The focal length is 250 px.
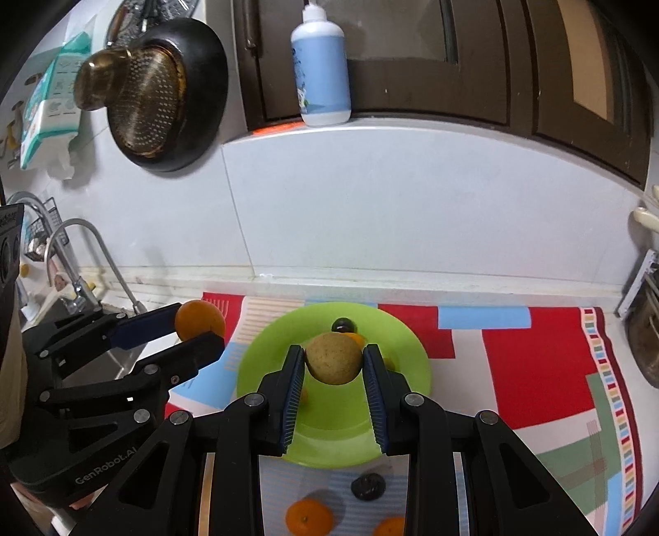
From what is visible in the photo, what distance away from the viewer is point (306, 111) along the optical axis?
0.232 metres

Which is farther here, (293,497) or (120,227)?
(120,227)

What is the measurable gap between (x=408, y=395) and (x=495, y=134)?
30.5 centimetres

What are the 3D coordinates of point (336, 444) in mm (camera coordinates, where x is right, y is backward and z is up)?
(3, -209, -155)

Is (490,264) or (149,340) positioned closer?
(149,340)

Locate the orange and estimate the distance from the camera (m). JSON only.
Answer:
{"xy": [199, 321], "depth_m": 0.134}

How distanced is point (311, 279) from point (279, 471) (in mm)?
254

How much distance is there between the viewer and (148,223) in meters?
0.349

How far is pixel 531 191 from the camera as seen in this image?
0.222 meters

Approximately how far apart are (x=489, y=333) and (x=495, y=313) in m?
0.035

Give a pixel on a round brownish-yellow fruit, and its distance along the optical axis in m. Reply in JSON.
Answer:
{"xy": [333, 358], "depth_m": 0.109}

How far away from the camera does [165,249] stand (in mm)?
382

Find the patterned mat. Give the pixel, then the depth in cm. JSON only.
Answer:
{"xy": [535, 363], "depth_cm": 24.8}

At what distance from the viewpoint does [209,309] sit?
0.457 ft

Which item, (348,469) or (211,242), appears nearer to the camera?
(348,469)

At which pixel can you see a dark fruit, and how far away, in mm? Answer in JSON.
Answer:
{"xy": [368, 486], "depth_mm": 162}

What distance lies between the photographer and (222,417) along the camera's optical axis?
0.066 m

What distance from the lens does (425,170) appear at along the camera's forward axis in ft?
0.797

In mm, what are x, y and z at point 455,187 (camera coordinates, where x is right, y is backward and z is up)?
(137, -247, 108)

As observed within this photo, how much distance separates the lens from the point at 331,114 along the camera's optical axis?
0.758ft

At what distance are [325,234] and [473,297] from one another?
0.223 metres
